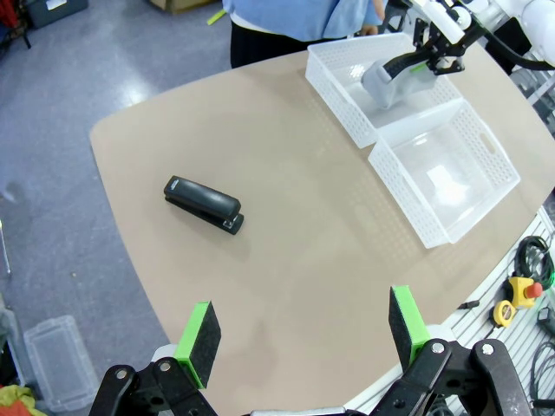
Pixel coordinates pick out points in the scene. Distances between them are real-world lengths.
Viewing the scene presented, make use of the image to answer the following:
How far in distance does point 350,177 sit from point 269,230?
0.567 ft

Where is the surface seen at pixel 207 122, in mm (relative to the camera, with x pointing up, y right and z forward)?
(155, -122, 515)

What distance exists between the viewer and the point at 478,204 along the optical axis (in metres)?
0.558

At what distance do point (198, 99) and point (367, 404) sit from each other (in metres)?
0.658

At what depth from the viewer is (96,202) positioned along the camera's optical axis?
1.359 m

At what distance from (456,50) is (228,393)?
65.0 centimetres

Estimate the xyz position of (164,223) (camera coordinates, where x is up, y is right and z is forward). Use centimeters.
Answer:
(-1.5, -16.8, 44.3)

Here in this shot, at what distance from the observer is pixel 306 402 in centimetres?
38.5

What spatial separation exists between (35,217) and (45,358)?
704 mm

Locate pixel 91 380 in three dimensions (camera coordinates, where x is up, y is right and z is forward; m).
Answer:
(-0.720, -0.808, 1.051)

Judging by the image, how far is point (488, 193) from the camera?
577 mm

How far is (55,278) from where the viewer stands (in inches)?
46.75

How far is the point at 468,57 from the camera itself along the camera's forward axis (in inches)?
30.51

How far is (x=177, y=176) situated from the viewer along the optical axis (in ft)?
1.414

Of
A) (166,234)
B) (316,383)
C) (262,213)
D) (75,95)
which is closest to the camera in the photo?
(316,383)

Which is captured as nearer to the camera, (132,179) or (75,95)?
(132,179)

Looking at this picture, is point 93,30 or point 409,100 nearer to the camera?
point 409,100

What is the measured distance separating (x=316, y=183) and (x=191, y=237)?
21.5cm

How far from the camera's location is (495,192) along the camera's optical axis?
54.9 cm

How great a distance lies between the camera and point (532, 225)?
75.3 centimetres

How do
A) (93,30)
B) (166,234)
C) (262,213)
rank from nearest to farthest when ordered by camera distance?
(166,234)
(262,213)
(93,30)

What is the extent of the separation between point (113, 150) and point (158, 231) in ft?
0.553

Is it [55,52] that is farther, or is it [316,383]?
[55,52]
